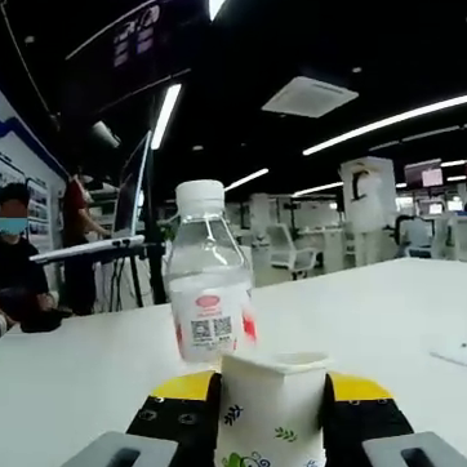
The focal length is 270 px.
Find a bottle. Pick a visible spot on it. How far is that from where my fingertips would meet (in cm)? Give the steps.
Where the fingertips would meet: pixel (289, 367), depth ≈ 12.8 cm
Bottle: pixel (207, 276), depth ≈ 15.9 cm
Forward = object depth − fingertip depth = 15.9 − 12.8 = 3.1 cm
Right of the fingertips ≈ -4.7 cm
Down from the fingertips ≈ -4.3 cm
Straight-line distance = √(forward² + right² + down²) = √(3.1² + (-4.7)² + (-4.3)²) = 7.1 cm
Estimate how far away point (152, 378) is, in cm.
24.7
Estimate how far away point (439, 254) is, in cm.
245.6
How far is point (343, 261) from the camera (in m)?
4.193
